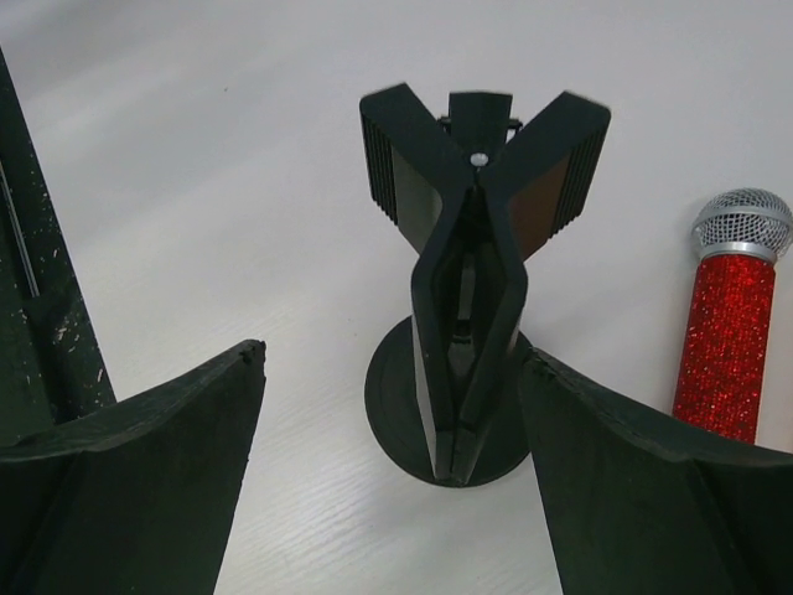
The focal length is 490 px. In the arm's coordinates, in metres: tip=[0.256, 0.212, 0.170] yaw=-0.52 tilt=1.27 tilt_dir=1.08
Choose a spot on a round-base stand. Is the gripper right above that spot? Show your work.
Round-base stand: pixel (389, 393)
Going straight down, the gripper lands at: (415, 422)
Offset right in the picture ≈ -0.014 m
Offset up in the picture ≈ 0.017 m
Picture right, in the arm's axes = (cos(yaw), sin(yaw)) = (cos(-0.52), sin(-0.52)) = (0.868, -0.497)
Picture up, in the arm's axes = (-sin(yaw), cos(yaw)) = (0.497, 0.868)
Move = offset right × picture right + offset up × picture up = -0.014 × (0.868, -0.497) + 0.017 × (0.497, 0.868) = (-0.004, 0.022) m
New position = tip + move = (0.256, 0.212) + (-0.004, 0.022) = (0.252, 0.234) m
Length of the move = √((-0.004)² + 0.022²) = 0.022 m
Lined up (within 0.02 m)? 0.022 ≥ 0.02, so no
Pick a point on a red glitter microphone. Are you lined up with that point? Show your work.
Red glitter microphone: pixel (741, 234)
Going straight down, the gripper lands at: (415, 422)
Offset right in the picture ≈ 0.187 m
Offset up in the picture ≈ 0.097 m
Picture right, in the arm's axes = (cos(yaw), sin(yaw)) = (cos(-0.52), sin(-0.52)) = (0.868, -0.497)
Picture up, in the arm's axes = (-sin(yaw), cos(yaw)) = (0.497, 0.868)
Move = offset right × picture right + offset up × picture up = 0.187 × (0.868, -0.497) + 0.097 × (0.497, 0.868) = (0.211, -0.009) m
New position = tip + move = (0.256, 0.212) + (0.211, -0.009) = (0.467, 0.203) m
Length of the move = √(0.211² + (-0.009)²) = 0.211 m
Lined up (within 0.02 m)? 0.211 ≥ 0.02, so no
